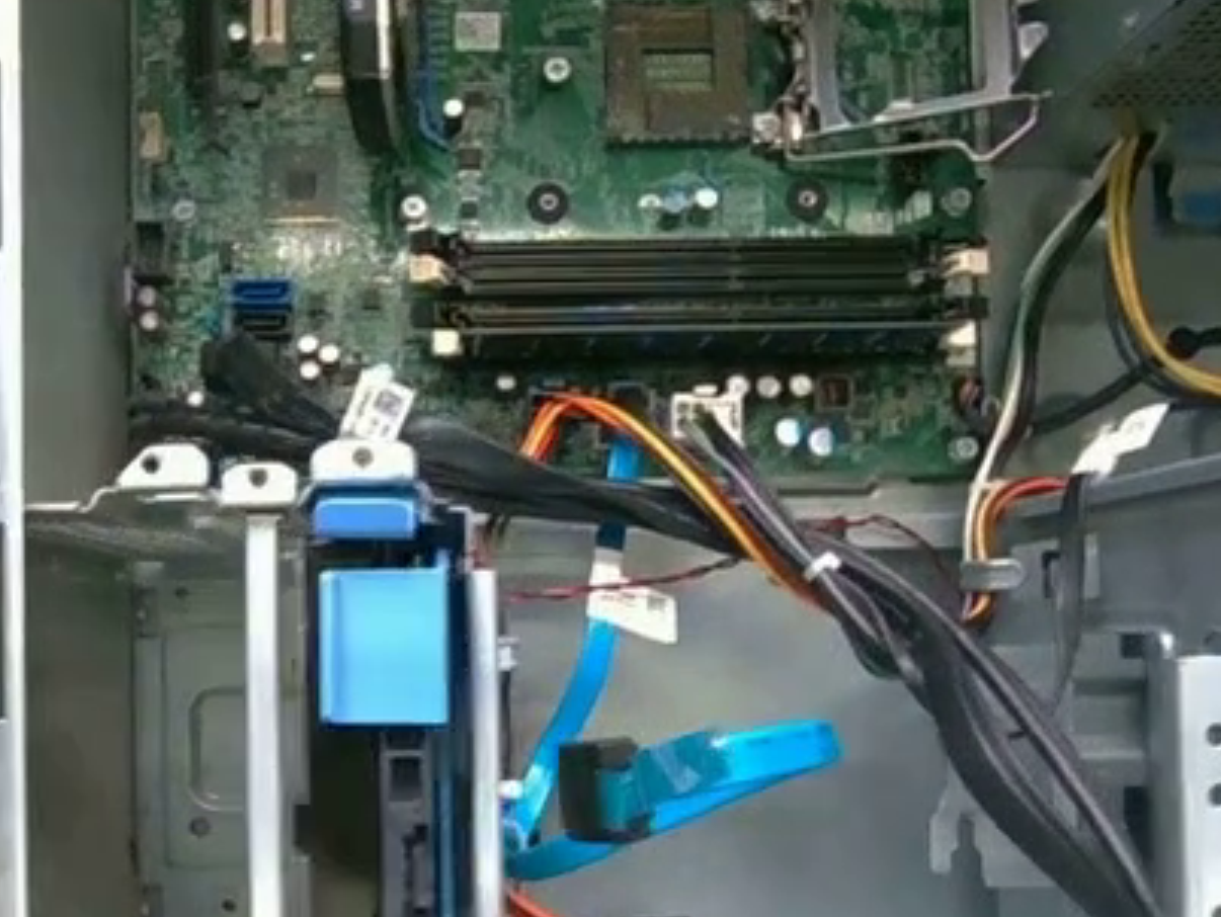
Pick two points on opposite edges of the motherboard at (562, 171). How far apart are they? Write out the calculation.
Real size: about 24.2 cm
Opposite edges: (135, 171), (976, 171)
Size in the image = 976 - 135 = 841 px
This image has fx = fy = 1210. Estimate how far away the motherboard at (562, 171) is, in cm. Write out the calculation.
Distance from the camera = focal length * real size / size in the image = 1210 * 24.2 / 841 = 34.8 cm
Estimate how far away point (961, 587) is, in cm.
34.3
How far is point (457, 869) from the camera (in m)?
0.216
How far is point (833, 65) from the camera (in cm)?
34.5
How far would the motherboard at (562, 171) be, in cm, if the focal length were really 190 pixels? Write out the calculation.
Distance from the camera = focal length * real size / size in the image = 190 * 24.2 / 841 = 5.5 cm
